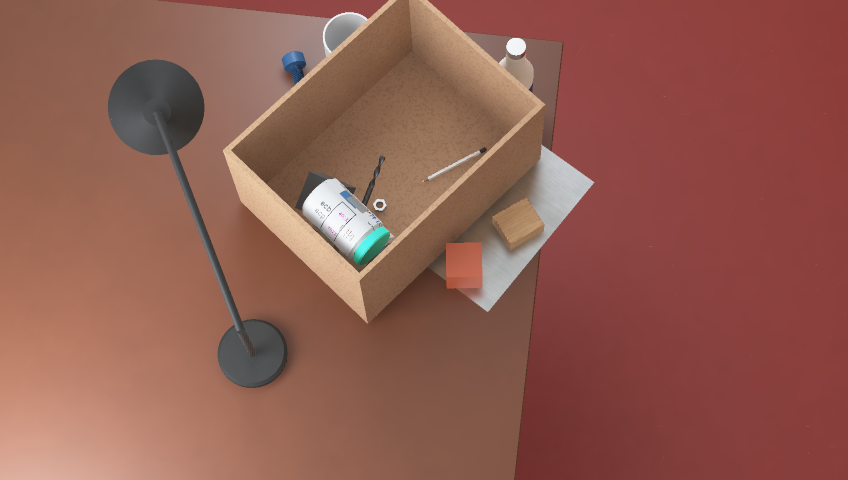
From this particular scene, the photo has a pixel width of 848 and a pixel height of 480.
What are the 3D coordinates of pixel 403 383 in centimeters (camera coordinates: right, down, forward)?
(-3.3, 22.8, 278.9)

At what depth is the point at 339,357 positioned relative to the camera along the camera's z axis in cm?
280.6

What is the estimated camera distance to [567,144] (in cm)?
366.7

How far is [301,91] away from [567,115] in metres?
1.069

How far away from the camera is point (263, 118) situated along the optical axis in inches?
106.67

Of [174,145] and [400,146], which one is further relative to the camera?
[400,146]

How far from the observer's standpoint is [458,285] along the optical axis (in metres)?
2.827

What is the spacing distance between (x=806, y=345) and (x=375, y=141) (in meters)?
1.090

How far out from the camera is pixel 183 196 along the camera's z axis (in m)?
2.907

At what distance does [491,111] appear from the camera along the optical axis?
9.507ft

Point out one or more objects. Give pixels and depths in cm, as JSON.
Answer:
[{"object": "jar", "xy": [345, 221], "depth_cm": 264.4}, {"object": "pencil", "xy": [455, 164], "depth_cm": 290.2}]

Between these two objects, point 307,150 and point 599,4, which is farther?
point 599,4

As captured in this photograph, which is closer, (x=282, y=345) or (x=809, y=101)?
(x=282, y=345)

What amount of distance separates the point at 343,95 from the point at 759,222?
110.2 centimetres

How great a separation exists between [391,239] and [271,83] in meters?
0.378

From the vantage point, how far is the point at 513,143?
272.3 cm

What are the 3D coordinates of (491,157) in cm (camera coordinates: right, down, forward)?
(10.3, -12.6, 268.6)

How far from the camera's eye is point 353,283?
8.752 ft
